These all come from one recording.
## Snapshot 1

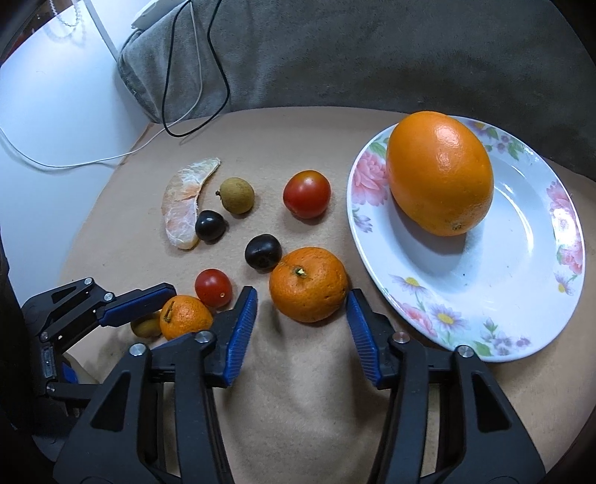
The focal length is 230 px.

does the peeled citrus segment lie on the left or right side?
Left
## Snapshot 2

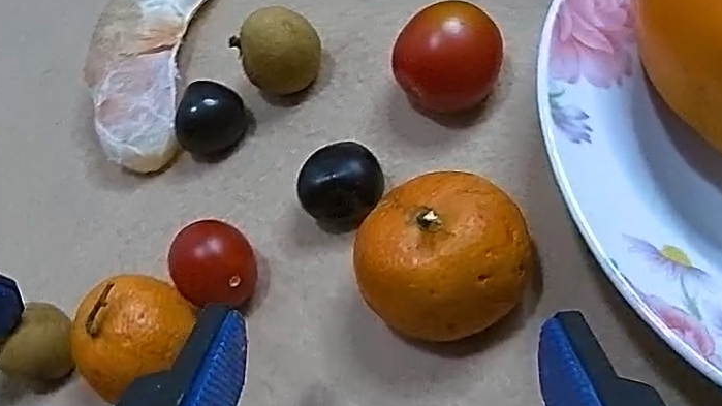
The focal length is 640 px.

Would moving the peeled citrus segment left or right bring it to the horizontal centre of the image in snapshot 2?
Right
